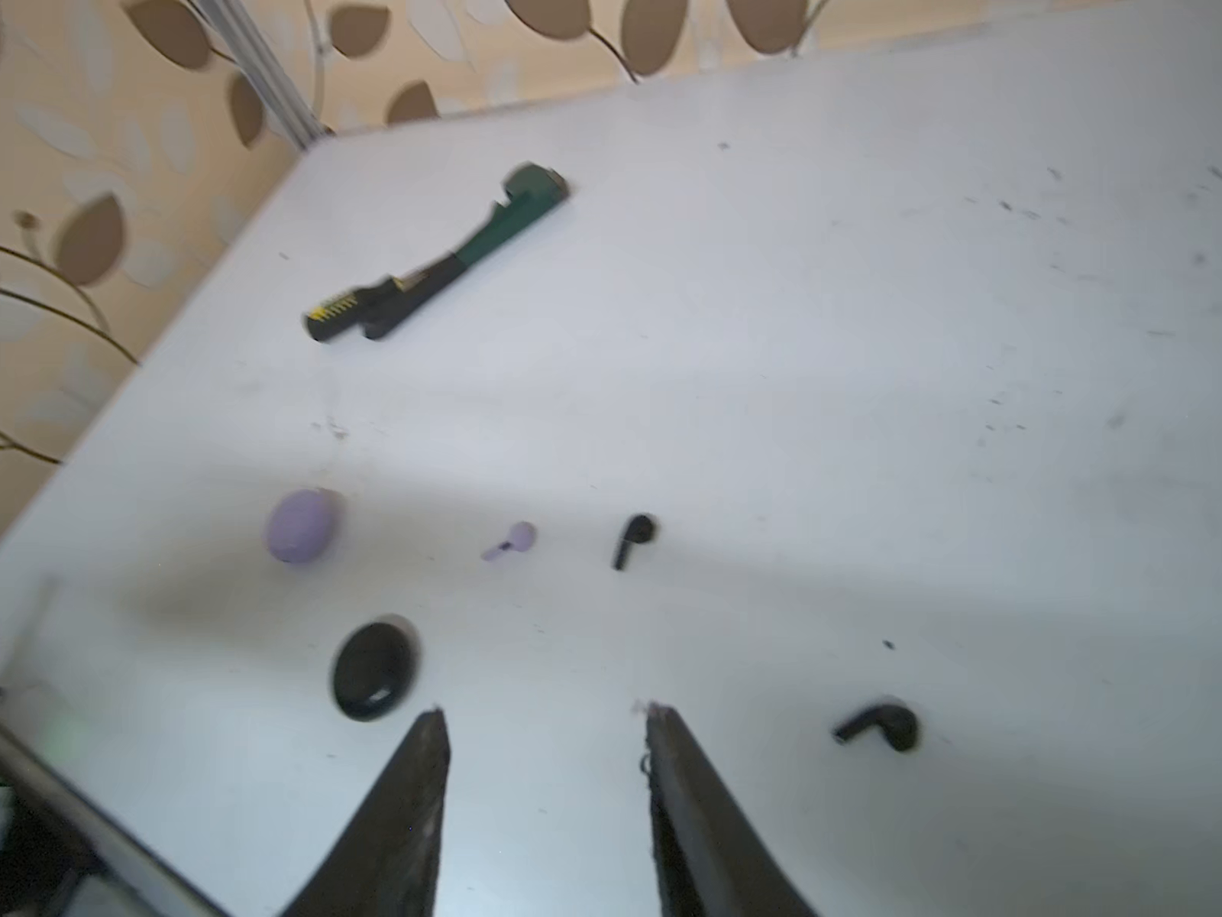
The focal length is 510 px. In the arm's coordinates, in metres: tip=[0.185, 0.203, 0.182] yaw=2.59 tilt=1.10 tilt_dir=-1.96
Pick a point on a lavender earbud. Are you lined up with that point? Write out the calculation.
Lavender earbud: at (520, 536)
Spot straight below the gripper: (661, 789)
Error right in the image ≈ -0.067 m
Error up in the image ≈ 0.123 m
Image right, in the arm's axes = (cos(yaw), sin(yaw)) = (cos(2.59), sin(2.59)) = (-0.852, 0.524)
Image up, in the arm's axes = (-sin(yaw), cos(yaw)) = (-0.524, -0.852)
Move = error right × image right + error up × image up = -0.067 × (-0.852, 0.524) + 0.123 × (-0.524, -0.852) = (-0.007, -0.140) m
Target = tip + move = (0.185, 0.203) + (-0.007, -0.140) = (0.178, 0.063) m
Length of the move = √((-0.007)² + (-0.140)²) = 0.140 m
Lined up (within 0.02 m)? 0.140 ≥ 0.02, so no
